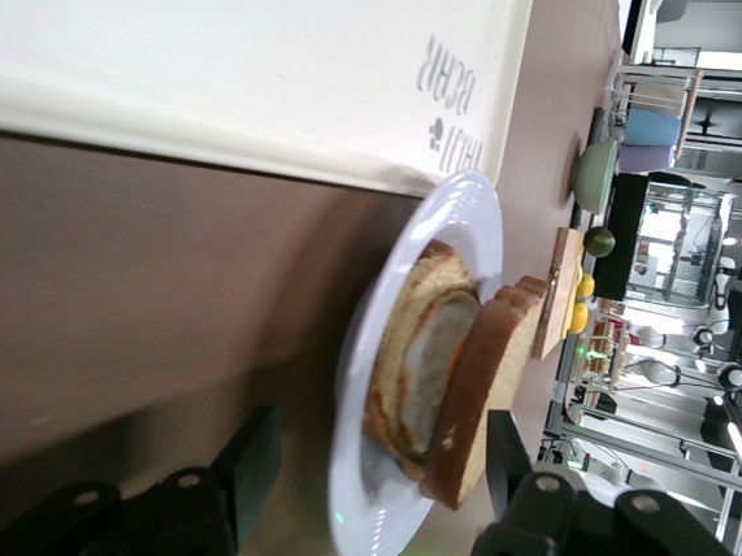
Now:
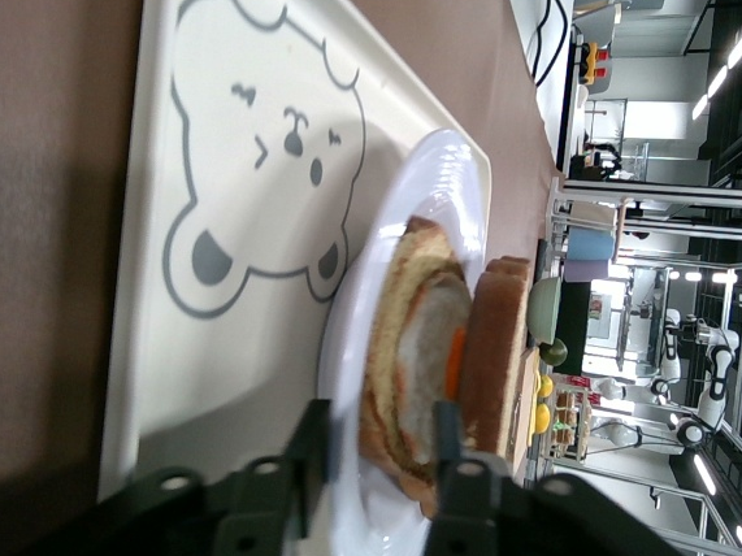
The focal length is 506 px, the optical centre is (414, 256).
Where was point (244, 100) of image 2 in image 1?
out of view
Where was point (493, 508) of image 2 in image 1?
on the gripper
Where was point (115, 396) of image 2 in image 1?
out of view
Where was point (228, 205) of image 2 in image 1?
out of view
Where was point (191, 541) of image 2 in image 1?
on the gripper
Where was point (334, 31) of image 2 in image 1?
out of view
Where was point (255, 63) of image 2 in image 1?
out of view
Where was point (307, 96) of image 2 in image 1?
out of view
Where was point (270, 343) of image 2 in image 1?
out of view
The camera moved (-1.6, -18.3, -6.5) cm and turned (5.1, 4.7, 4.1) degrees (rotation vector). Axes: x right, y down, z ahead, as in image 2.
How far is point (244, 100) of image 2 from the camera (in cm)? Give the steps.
Same point in image 1: out of view, so can't triangulate
Estimated depth ≈ 15.0 cm
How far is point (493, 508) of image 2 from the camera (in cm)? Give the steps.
Same point in image 1: it moves with the camera, so can't triangulate
Estimated depth ≈ 10.4 cm
